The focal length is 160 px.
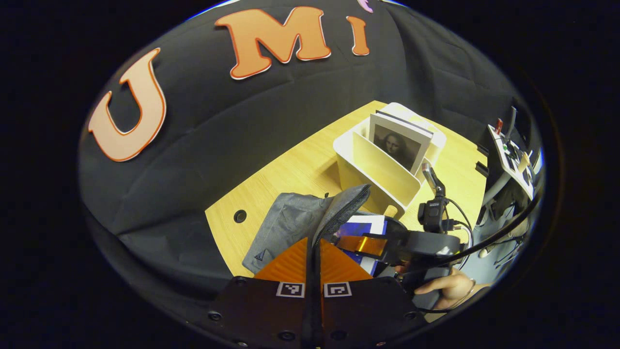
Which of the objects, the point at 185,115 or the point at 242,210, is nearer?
the point at 185,115

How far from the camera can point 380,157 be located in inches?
14.94

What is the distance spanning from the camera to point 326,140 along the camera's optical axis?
66.7 cm

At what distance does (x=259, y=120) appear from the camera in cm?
47.6

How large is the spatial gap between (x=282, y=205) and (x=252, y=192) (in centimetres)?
17.9

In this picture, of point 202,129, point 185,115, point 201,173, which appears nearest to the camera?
point 185,115

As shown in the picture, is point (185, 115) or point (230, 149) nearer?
point (185, 115)

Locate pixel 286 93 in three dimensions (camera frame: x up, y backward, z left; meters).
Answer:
(0.333, -0.464, 0.077)

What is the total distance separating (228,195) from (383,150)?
61.5cm

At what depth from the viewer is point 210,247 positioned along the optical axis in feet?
1.798

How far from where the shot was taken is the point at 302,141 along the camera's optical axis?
0.695 meters

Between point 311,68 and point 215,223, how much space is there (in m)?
0.783

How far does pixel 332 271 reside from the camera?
0.084 meters

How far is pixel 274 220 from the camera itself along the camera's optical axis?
1.478 ft

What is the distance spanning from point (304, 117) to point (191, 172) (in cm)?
50.2

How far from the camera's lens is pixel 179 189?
416 mm

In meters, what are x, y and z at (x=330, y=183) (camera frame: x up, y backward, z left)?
(-0.024, -0.534, -0.074)

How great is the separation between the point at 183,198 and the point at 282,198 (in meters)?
0.399

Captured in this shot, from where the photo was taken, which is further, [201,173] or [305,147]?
[305,147]

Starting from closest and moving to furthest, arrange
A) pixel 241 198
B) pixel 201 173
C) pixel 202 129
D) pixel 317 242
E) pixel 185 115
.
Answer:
pixel 317 242, pixel 185 115, pixel 202 129, pixel 201 173, pixel 241 198

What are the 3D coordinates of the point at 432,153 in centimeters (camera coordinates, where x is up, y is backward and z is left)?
(8.9, -38.5, -40.4)

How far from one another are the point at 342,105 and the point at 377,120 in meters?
0.441

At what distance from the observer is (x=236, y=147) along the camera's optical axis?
0.489 metres
